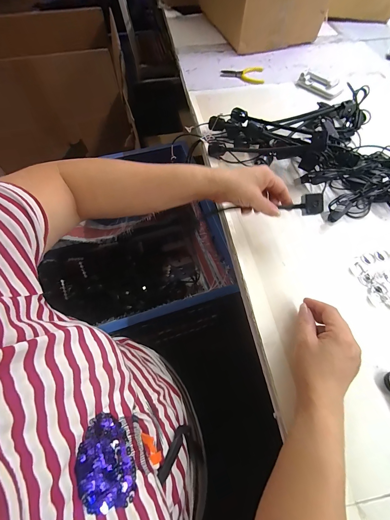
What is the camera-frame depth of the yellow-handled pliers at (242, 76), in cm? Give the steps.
Edge pixels: (220, 74), (263, 70)
Physical span parallel to the image plane ≈ 11.9 cm
Span in the image = √((263 − 220)² + (74 − 70)²) = 43 px
Focal length ≈ 240 px
Distance = focal length × physical span / span in the image = 240 × 11.9 / 43 = 66.4 cm
